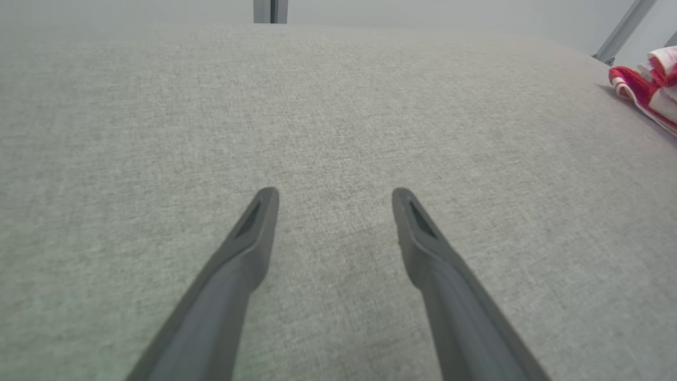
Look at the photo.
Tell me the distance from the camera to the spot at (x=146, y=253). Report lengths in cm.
I'd estimate 10.6 centimetres.

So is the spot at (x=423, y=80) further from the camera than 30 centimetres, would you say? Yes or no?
No

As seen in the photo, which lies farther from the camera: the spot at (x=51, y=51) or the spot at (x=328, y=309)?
That's the spot at (x=51, y=51).

